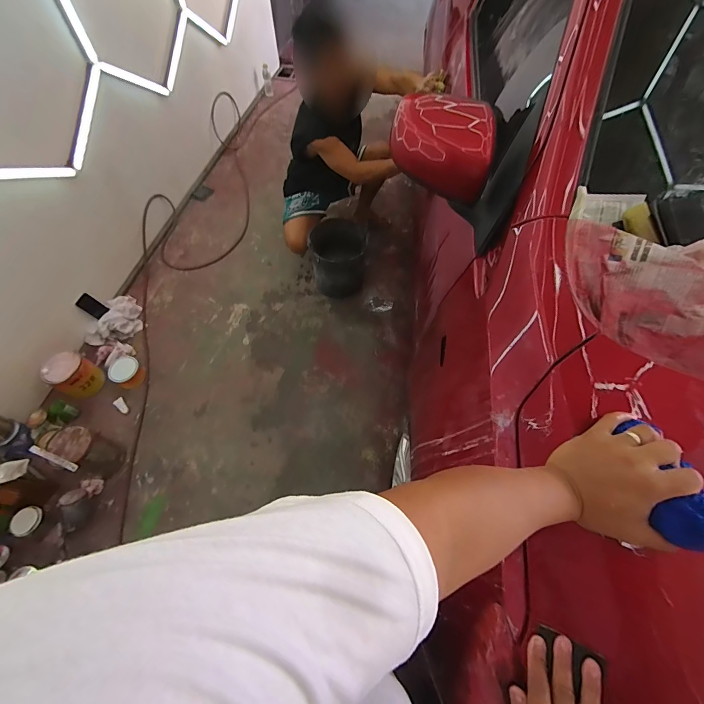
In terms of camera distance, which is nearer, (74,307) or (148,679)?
(148,679)

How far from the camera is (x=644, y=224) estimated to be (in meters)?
0.50

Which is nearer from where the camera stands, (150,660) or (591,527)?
(150,660)

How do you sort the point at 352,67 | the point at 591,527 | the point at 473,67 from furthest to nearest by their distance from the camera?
the point at 352,67
the point at 473,67
the point at 591,527

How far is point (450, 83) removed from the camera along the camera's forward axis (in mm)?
1134

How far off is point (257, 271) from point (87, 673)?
78.01 inches

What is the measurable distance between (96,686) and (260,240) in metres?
2.16

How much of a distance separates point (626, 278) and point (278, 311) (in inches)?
59.77

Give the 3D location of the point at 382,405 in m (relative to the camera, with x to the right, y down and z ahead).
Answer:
(0.136, 0.238, 1.522)

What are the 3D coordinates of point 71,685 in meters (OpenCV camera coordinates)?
(-0.079, 0.094, 0.096)

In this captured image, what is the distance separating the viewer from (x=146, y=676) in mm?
106

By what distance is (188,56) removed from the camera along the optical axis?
2.05m

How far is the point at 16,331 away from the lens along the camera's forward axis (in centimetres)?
140.6

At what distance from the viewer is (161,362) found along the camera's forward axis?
1.64 metres

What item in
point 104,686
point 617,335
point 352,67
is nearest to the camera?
point 104,686

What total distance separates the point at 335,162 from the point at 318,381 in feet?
3.25

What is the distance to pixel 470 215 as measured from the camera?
0.72 meters

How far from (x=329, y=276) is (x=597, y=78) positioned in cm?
126.8

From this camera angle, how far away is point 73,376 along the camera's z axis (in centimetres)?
147.5

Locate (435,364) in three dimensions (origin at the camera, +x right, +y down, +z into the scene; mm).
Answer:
(189, 28, 766)

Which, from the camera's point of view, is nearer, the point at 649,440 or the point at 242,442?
the point at 649,440

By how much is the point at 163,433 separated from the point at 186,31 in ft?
7.62

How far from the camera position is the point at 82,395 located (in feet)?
5.11
